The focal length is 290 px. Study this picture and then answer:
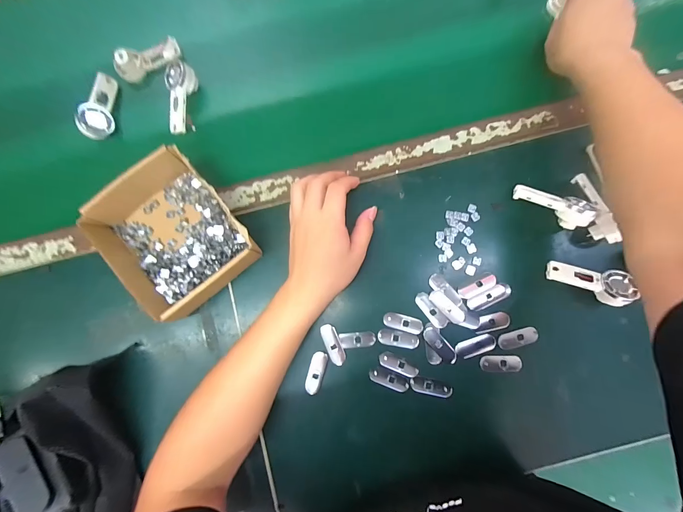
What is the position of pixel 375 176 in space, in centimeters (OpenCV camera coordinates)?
(4.6, -10.8, 40.0)

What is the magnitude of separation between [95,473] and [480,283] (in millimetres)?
501

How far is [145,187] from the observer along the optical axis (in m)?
0.376

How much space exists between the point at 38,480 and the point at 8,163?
43.48 inches

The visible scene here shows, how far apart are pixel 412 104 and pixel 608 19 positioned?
0.294 m

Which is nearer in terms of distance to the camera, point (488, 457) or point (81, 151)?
point (488, 457)

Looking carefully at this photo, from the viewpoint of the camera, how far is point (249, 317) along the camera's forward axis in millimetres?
387

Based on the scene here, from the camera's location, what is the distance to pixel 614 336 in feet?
1.166

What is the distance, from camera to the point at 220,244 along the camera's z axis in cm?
38.0

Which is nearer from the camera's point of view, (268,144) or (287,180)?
(287,180)

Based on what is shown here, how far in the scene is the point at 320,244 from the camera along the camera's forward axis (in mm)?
329

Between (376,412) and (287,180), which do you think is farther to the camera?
(287,180)

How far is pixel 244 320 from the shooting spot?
1.262 feet

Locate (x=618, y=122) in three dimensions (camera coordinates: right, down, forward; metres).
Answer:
(0.275, -0.133, 0.292)

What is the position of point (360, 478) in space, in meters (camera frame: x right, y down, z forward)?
(0.023, 0.270, 0.356)

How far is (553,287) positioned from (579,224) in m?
0.085

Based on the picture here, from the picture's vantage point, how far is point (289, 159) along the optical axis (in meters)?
0.537

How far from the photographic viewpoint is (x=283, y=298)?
1.109 ft

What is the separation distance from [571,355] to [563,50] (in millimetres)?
369

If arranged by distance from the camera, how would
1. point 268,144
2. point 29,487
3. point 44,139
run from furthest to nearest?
point 44,139 → point 268,144 → point 29,487

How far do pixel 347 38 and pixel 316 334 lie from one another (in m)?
0.507

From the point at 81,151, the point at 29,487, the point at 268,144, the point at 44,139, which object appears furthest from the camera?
the point at 81,151

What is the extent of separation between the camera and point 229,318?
1.251 ft
